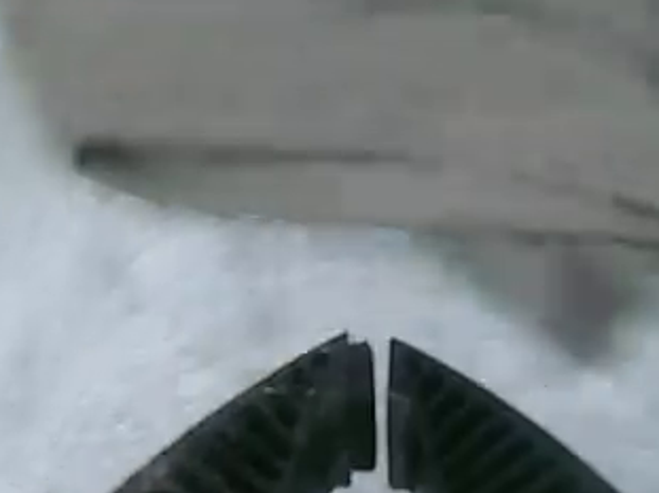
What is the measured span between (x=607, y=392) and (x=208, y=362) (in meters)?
0.088

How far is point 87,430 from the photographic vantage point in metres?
0.225

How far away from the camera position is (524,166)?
0.189m

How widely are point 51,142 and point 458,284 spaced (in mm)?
86

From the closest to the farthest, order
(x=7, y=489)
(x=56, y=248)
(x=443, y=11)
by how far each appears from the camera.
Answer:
(x=443, y=11), (x=56, y=248), (x=7, y=489)

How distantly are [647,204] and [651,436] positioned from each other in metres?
0.057

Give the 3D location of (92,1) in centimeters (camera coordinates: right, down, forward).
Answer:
(-4.4, -4.6, 18.4)

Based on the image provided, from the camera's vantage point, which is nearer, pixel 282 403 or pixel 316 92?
pixel 282 403

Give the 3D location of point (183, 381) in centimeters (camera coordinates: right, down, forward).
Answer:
(-3.2, 3.0, 21.7)

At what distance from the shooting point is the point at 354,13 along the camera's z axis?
18.0cm

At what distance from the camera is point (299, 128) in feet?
0.624

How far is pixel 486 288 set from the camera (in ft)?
0.658

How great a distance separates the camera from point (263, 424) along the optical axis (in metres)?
0.116

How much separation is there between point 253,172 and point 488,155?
47 millimetres

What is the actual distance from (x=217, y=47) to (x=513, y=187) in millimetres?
64

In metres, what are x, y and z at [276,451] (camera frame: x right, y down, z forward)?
(-0.006, 0.024, 0.112)

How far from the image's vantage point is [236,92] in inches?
7.43

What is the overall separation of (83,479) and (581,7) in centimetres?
15.4

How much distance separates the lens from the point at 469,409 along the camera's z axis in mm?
119

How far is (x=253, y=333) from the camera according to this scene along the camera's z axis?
0.210m

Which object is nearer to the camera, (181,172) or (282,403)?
(282,403)

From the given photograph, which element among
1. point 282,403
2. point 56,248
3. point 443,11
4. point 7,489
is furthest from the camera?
point 7,489

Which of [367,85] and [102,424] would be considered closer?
[367,85]
